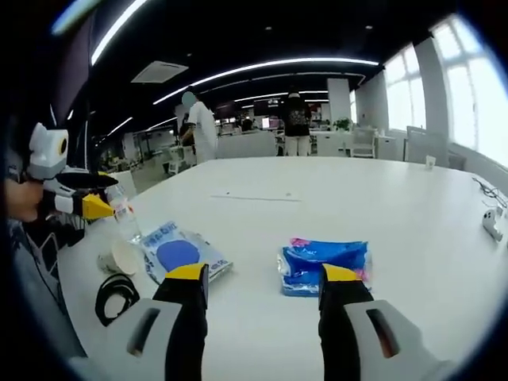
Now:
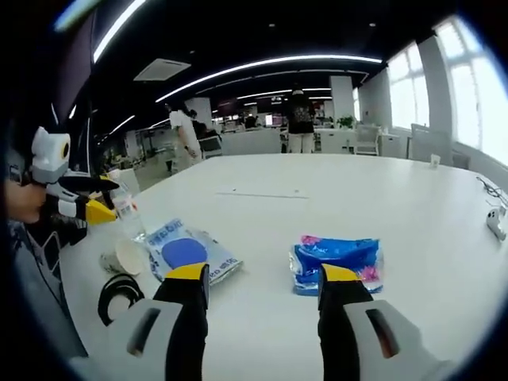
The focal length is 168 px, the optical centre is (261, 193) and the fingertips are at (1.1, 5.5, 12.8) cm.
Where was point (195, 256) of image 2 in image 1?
[188, 257]
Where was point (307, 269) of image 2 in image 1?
[296, 271]
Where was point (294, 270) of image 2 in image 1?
[283, 271]
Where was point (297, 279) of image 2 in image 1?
[285, 280]
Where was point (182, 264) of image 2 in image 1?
[180, 265]
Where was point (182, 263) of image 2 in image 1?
[179, 264]
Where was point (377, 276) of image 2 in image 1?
[366, 278]
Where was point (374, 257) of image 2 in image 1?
[362, 259]
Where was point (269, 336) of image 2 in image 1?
[257, 336]
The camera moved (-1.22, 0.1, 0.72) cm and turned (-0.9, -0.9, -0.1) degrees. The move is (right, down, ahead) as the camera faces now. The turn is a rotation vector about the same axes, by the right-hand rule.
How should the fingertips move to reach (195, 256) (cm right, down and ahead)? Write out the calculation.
In image 1: (188, 257)
Lens distortion: too large to triangulate
Estimated depth ≈ 25.8 cm
Right of the camera ≈ -11.4 cm
Down from the camera ≈ 11.0 cm
Offset = (right, down, depth) − fingertips = (-11.4, 11.0, 25.8) − (1.1, 5.5, 12.8) = (-12.5, 5.5, 13.0) cm
Would closing now pinch that exact spot? no
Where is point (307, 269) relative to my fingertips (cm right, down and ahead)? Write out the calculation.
In image 1: (296, 271)
Lens distortion: small
With the camera's turn undone = (296, 271) rotated by (0.9, 0.9, 0.1) degrees = (298, 268)
Shift in x = 298 − 307 = -9 px, too small to triangulate
Estimated depth ≈ 21.5 cm
Right of the camera ≈ 6.5 cm
Down from the camera ≈ 10.9 cm
Offset = (right, down, depth) − fingertips = (6.5, 10.9, 21.5) − (1.1, 5.5, 12.8) = (5.4, 5.4, 8.7) cm
Would closing now pinch that exact spot? no
